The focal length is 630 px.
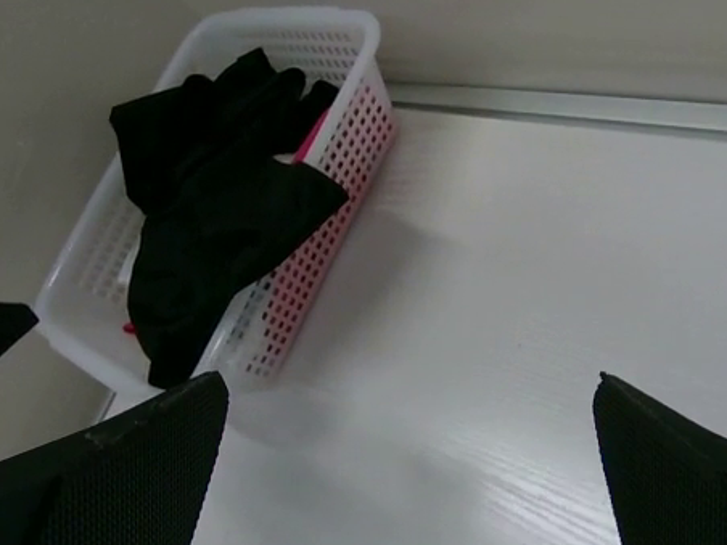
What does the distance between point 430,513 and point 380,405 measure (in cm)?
9.1

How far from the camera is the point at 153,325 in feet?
1.675

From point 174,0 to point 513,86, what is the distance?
1.228 ft

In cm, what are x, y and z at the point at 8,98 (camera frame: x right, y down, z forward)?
(-31.3, -15.3, 60.3)

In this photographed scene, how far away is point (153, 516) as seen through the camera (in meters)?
0.114

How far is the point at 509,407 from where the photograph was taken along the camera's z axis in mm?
417

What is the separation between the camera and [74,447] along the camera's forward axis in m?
0.101

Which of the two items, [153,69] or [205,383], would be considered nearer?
[205,383]

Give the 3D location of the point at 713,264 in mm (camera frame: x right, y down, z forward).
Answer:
(221, -5, 378)

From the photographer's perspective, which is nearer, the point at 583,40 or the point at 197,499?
the point at 197,499

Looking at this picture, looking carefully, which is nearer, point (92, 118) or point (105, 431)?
point (105, 431)

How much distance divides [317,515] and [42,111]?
0.448 m

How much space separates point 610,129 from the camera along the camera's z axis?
46.4cm

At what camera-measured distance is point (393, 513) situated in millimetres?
433

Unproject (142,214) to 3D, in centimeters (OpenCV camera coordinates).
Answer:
(-21.5, -5.6, 64.7)

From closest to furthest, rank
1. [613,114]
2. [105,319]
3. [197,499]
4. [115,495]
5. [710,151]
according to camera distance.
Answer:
1. [115,495]
2. [197,499]
3. [710,151]
4. [613,114]
5. [105,319]

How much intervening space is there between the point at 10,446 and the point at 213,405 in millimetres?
628

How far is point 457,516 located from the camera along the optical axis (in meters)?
0.405

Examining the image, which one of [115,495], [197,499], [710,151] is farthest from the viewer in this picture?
[710,151]

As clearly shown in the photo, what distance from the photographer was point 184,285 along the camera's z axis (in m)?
0.508

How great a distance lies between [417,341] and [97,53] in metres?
0.429

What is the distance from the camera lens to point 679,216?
404 millimetres

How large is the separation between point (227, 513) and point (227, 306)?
18.6 centimetres
